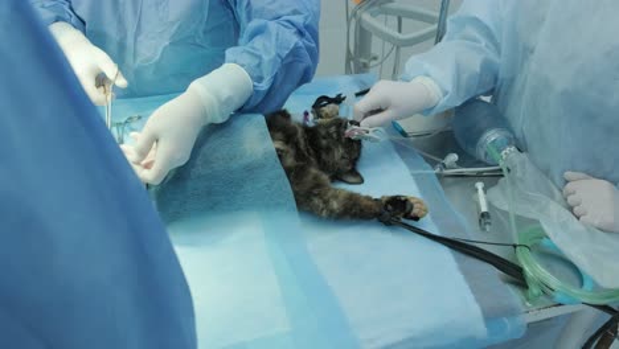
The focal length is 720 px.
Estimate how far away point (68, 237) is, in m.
0.611
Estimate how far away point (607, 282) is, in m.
0.974
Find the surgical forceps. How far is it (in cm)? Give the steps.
Location: (107, 93)
Opposite edges: (105, 74), (110, 130)
Apparent span = sqrt((110 - 105)^2 + (130 - 74)^2) = 56 px
Real span: about 8.7 cm
Distance = focal length * real span / apparent span = 720 * 8.7 / 56 = 111.9 cm
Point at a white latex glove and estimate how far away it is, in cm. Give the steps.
Location: (187, 122)
Opposite edges: (134, 169), (244, 70)
Apparent span = sqrt((244 - 134)^2 + (169 - 70)^2) = 148 px
Real span: about 21.0 cm
Distance = focal length * real span / apparent span = 720 * 21.0 / 148 = 102.2 cm
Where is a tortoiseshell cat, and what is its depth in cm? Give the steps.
Location: (327, 167)
Opposite edges: (267, 122), (415, 220)
Apparent span = sqrt((415 - 267)^2 + (220 - 122)^2) = 178 px
Real span: about 27.7 cm
Distance = focal length * real span / apparent span = 720 * 27.7 / 178 = 112.0 cm
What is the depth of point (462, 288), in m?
0.982
